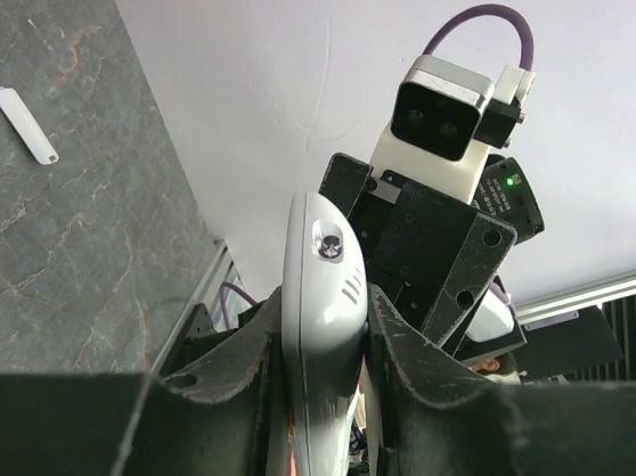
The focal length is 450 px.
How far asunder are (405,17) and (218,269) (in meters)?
0.47

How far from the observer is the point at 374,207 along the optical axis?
23.9 centimetres

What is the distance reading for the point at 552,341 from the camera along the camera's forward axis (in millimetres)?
950

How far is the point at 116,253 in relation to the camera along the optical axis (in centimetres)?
43.7

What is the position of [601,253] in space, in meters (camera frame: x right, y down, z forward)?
(0.519, 0.028, 0.793)

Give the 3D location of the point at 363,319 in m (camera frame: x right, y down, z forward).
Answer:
(0.011, 0.019, 0.105)

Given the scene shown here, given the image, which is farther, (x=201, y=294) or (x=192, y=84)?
(x=192, y=84)

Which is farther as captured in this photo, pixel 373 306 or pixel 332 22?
pixel 332 22

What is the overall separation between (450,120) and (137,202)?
1.300 feet

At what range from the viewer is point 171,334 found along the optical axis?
49.7 cm

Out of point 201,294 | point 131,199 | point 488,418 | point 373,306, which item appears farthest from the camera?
point 201,294

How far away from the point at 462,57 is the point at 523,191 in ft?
1.55

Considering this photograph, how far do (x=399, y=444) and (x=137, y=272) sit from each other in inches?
17.23

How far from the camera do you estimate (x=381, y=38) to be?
66.4 centimetres

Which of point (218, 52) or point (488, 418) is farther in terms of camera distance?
point (218, 52)

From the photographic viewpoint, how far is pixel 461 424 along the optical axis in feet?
0.14

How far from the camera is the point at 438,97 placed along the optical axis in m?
0.21

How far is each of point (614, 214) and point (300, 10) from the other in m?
0.63

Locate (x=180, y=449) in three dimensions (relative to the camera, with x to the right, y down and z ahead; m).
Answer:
(-0.013, 0.020, 0.043)

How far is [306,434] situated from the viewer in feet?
0.35

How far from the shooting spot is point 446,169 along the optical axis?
23.4 centimetres

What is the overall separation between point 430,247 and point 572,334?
0.90 m

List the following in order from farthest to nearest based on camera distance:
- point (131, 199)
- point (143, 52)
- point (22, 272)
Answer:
point (143, 52) > point (131, 199) > point (22, 272)
